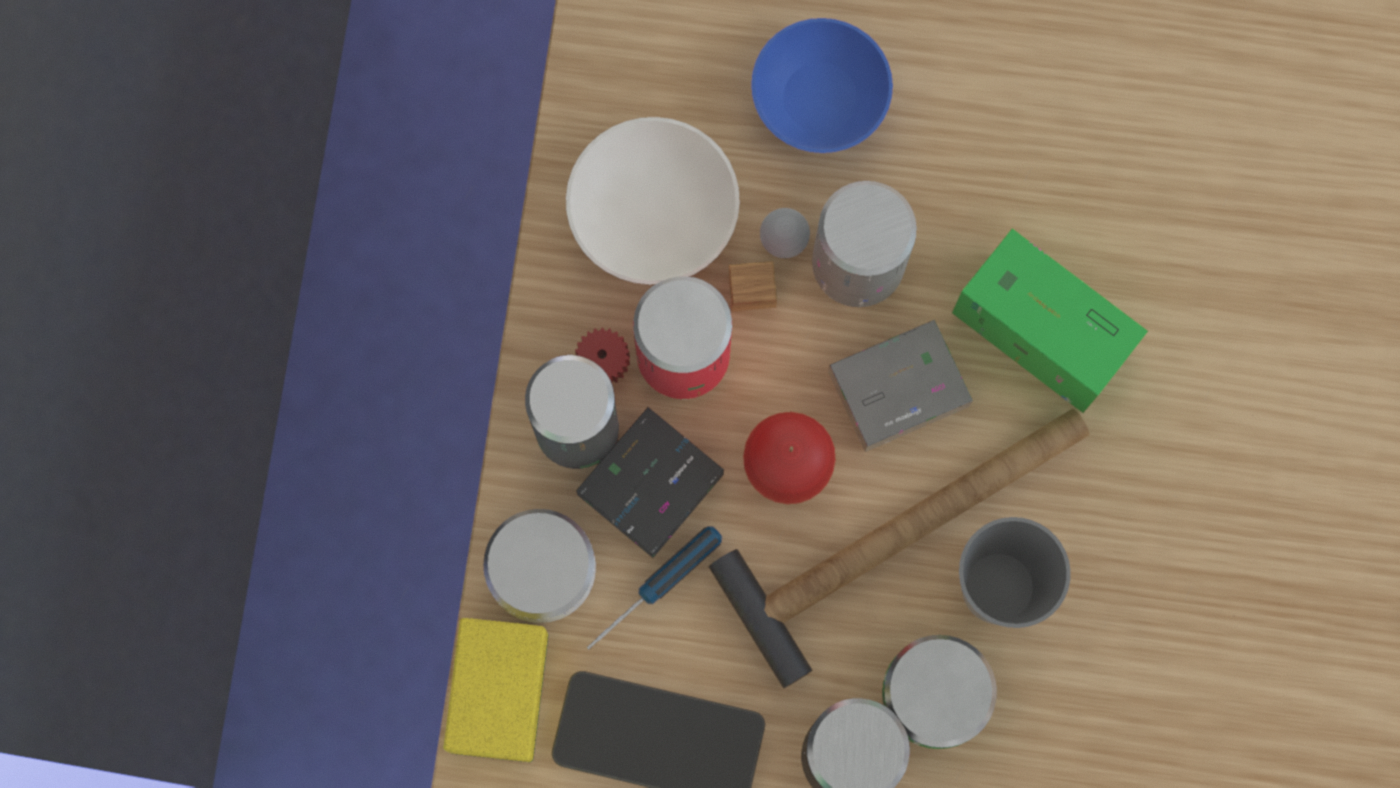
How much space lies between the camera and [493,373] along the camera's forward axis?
2844 mm

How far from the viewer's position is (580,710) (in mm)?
1816

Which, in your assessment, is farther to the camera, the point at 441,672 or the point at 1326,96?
the point at 441,672

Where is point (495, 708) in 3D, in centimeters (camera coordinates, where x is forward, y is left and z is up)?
(178.4, 15.4, -23.7)

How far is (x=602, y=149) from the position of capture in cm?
189.1

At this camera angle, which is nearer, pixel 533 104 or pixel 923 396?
pixel 923 396

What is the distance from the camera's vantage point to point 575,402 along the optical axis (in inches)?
68.83

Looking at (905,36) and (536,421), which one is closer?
(536,421)

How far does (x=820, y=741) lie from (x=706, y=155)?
484mm

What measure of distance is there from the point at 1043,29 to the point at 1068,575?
1.541 ft

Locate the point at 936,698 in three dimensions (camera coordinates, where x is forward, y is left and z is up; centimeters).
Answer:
(179.2, -17.9, -23.0)

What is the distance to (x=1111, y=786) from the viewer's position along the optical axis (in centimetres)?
181.4

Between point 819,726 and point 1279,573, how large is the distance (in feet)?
1.317

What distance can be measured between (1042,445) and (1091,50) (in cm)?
33.7

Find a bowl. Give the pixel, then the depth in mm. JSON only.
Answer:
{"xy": [822, 85], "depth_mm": 1921}

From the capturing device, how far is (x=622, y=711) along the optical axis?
181.6 cm

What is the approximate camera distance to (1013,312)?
181.4 centimetres

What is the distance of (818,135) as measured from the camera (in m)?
1.910
